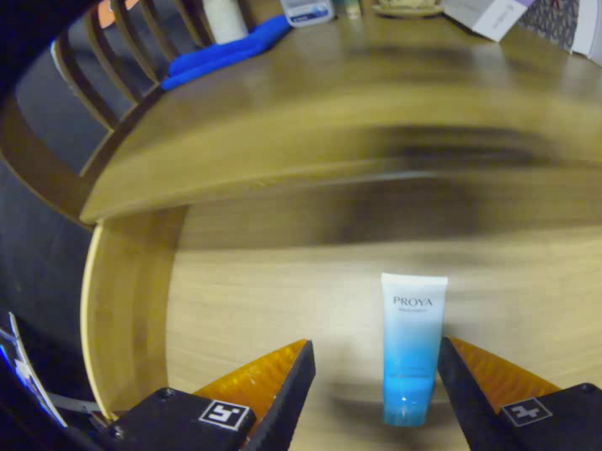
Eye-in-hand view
- camera proximity the spot at (511, 188) vs the desk at (370, 117): the desk at (370, 117)
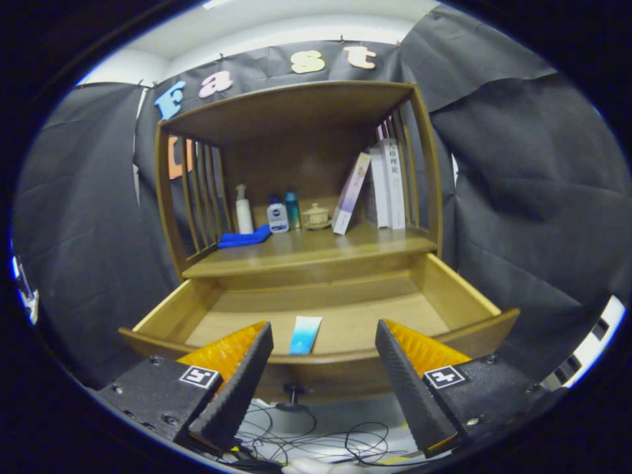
- camera proximity the folded cloth at (243, 238) vs the tube at (305, 334): the tube
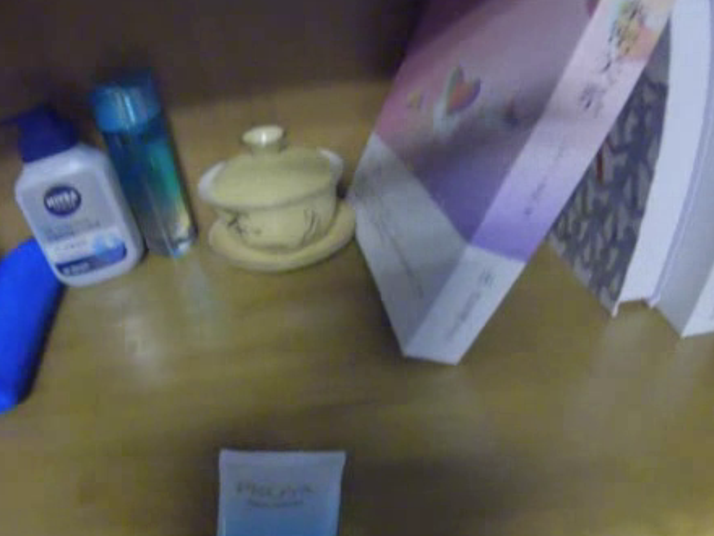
- camera proximity the slim blue bottle at (145, 161) vs the countertop at (619, 479): the countertop
